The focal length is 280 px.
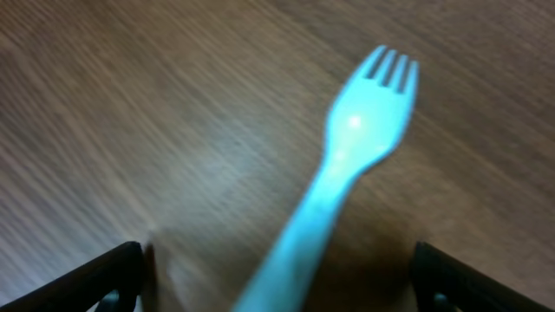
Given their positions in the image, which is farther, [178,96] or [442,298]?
[178,96]

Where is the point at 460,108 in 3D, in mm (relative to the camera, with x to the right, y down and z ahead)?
(75, -20, 116)

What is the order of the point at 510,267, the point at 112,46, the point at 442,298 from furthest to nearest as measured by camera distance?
the point at 112,46 → the point at 510,267 → the point at 442,298

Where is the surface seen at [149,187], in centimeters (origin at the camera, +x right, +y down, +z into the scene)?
(-5.0, 1.2, 10.9)

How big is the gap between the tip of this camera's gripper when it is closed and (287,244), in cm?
1.0

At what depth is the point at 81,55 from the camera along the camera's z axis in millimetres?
121

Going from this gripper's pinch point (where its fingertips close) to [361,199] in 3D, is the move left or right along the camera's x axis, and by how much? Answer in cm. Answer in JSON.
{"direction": "right", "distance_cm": 3.3}

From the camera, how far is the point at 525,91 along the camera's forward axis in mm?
117

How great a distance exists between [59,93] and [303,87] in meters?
0.103

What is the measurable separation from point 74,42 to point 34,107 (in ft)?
0.107

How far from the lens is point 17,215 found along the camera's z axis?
0.106 m

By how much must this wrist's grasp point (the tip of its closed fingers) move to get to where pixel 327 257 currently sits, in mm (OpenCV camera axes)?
(19, 3, 8)

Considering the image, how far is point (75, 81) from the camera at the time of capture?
11.8 cm

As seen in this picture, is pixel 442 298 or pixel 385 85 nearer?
pixel 442 298

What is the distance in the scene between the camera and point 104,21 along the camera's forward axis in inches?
4.91

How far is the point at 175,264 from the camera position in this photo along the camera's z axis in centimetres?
10.2

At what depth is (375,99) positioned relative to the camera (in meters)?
0.114

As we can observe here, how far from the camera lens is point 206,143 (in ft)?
0.369

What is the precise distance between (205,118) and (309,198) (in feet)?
0.172

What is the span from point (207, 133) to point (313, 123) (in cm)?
4.3

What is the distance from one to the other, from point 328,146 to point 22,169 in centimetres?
12.1

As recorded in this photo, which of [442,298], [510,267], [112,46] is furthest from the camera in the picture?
[112,46]

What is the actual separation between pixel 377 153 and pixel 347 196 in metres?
0.020

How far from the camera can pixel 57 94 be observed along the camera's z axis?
4.61 inches

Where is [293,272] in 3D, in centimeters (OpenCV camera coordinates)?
(0.6, 4.2, 10.2)

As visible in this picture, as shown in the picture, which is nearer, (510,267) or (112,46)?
(510,267)
